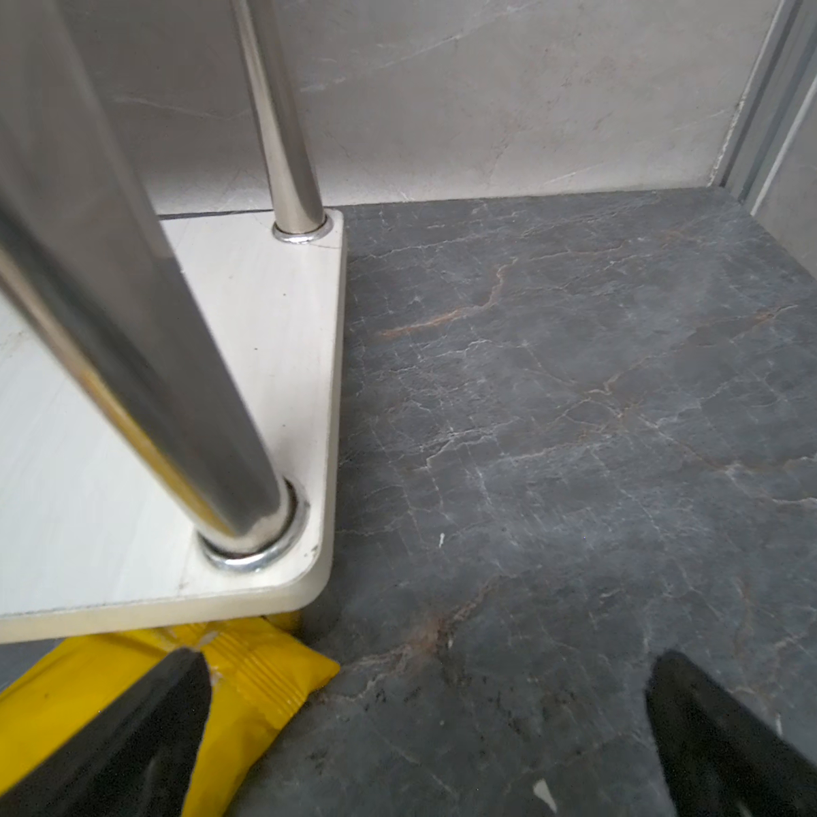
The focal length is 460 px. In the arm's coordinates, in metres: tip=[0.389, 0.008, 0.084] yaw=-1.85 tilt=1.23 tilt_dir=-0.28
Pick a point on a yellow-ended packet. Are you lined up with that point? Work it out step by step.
Yellow-ended packet: at (267, 670)
Going straight down, the gripper lands at: (429, 745)
Offset right in the image: about -0.049 m
Offset up in the image: about 0.014 m
Image right, in the arm's axes = (cos(yaw), sin(yaw)) = (cos(-1.85), sin(-1.85)) = (-0.276, -0.961)
Image up, in the arm's axes = (-sin(yaw), cos(yaw)) = (0.961, -0.276)
Move = offset right * image right + offset up * image up = -0.049 * (-0.276, -0.961) + 0.014 * (0.961, -0.276) = (0.027, 0.043) m
Target = tip + move = (0.389, 0.008) + (0.027, 0.043) = (0.416, 0.051) m
Distance to move = sqrt(0.027^2 + 0.043^2) = 0.051 m
Lined up (within 0.02 m)? 0.051 >= 0.02, so no
